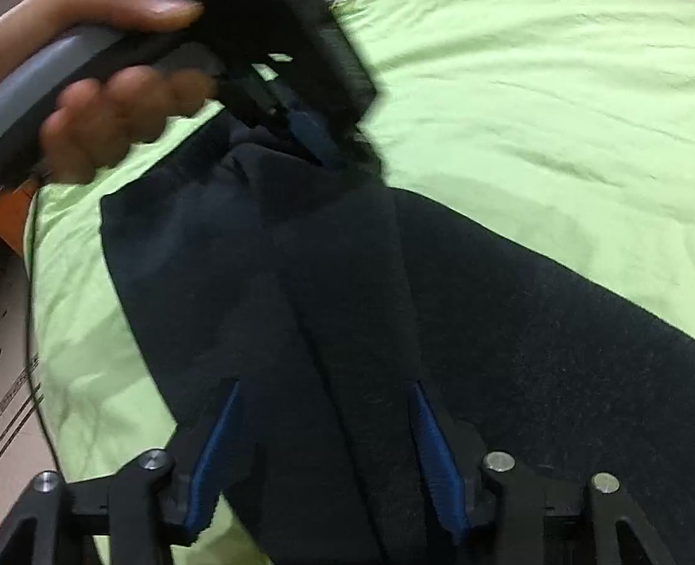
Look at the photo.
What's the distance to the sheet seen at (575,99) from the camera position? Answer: 9.1 inches
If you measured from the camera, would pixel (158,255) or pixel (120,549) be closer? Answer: Pixel (120,549)
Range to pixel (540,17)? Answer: 11.5 inches
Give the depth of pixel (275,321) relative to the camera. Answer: 7.4 inches
